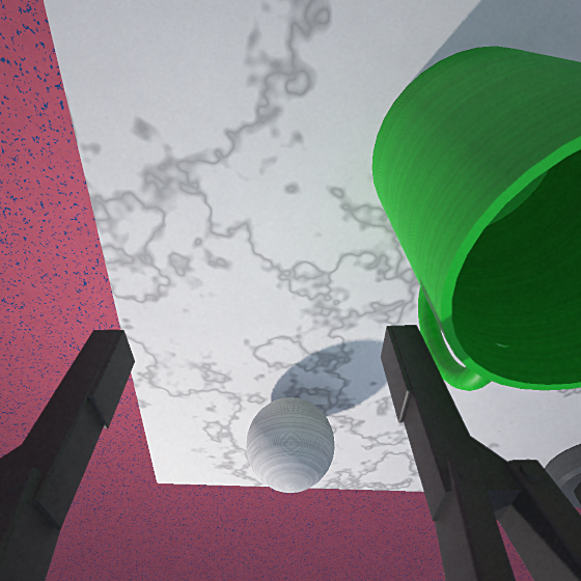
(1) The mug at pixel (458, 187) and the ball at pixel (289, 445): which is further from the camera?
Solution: the ball
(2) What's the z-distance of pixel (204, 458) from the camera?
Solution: approx. 35.3 cm
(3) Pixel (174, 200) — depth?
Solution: approx. 20.7 cm
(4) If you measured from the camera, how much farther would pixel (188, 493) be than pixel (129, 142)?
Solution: approx. 158.8 cm
